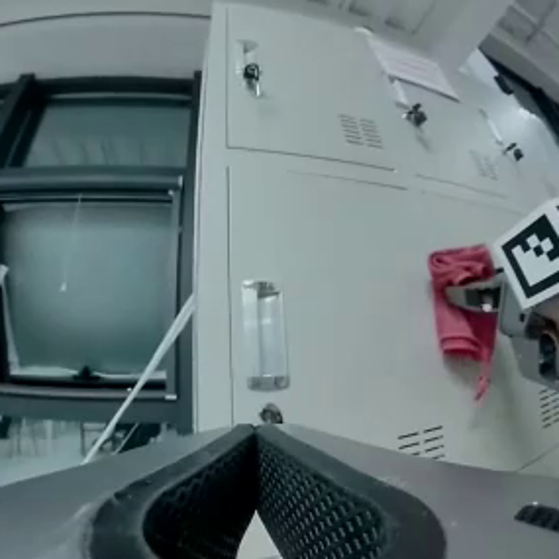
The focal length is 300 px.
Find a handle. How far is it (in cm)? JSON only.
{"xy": [259, 299], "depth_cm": 29.5}
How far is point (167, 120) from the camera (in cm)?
144.7
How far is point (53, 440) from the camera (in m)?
1.003
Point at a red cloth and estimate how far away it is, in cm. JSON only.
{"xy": [467, 332], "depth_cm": 29.0}
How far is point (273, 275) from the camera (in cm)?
30.6
